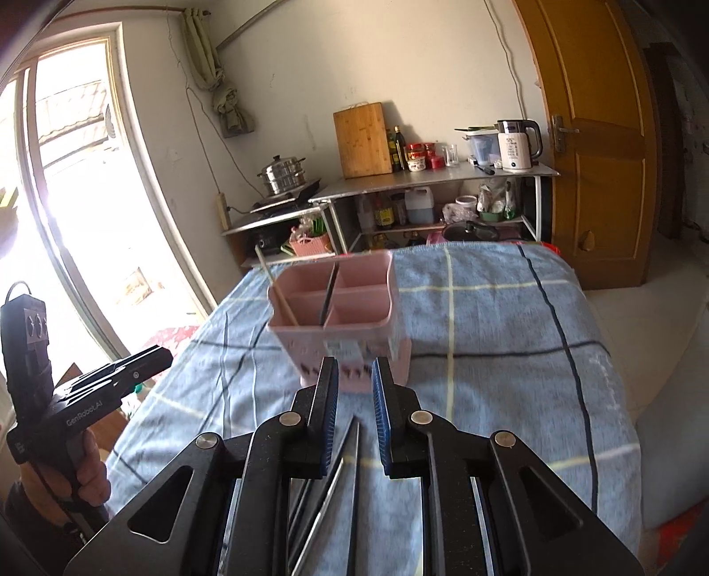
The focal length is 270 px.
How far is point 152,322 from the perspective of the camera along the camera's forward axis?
96.50 inches

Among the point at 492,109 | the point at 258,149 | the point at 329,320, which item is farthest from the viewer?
the point at 258,149

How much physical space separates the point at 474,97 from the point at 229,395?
1699 mm

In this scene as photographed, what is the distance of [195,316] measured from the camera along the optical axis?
2141 mm

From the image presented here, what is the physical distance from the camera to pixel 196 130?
1.23 metres

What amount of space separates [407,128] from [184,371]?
1573 millimetres

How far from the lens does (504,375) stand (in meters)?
0.28

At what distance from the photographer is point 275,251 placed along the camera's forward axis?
162.0 cm

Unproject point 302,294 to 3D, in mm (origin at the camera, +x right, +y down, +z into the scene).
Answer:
(-60, -4, 324)

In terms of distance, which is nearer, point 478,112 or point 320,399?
point 320,399

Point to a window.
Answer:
[67,177]

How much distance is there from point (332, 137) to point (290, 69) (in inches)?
22.85

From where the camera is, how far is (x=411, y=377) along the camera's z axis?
327mm

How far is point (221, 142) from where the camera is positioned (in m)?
1.42

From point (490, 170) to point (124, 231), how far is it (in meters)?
3.56

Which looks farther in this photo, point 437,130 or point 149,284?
point 149,284

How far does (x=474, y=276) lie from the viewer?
1.505 feet

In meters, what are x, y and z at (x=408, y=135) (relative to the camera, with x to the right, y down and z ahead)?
(0.325, -0.941, 1.363)
